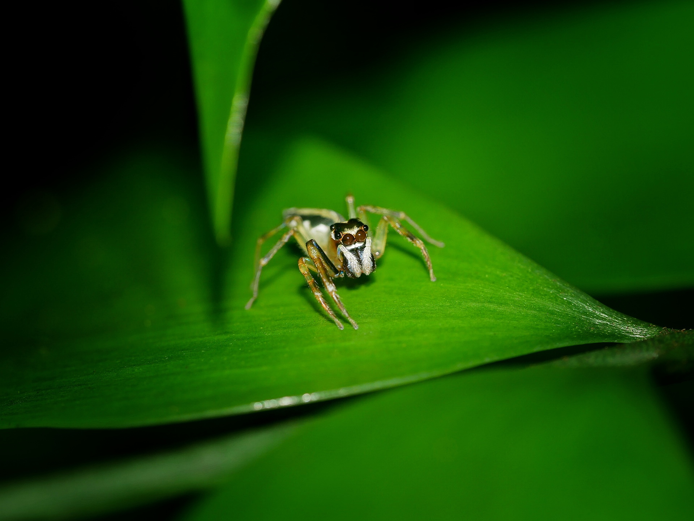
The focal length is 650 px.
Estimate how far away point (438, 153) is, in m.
0.04
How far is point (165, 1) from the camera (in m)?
0.05
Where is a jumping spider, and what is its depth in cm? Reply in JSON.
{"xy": [337, 247], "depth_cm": 4.1}
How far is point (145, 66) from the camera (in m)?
0.05
